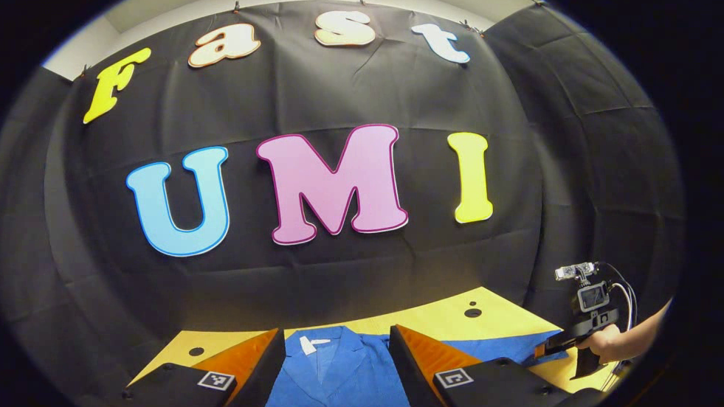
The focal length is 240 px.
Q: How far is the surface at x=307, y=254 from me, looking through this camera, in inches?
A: Roughly 23.3 inches from the viewpoint.
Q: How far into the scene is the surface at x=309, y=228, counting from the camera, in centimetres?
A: About 56.8 centimetres.
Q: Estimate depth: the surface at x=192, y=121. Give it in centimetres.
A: Its depth is about 47.8 centimetres.
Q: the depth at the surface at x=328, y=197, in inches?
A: Approximately 22.4 inches.
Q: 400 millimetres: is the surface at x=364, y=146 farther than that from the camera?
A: Yes.
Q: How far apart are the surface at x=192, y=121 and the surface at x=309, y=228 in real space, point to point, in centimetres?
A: 46.9 centimetres
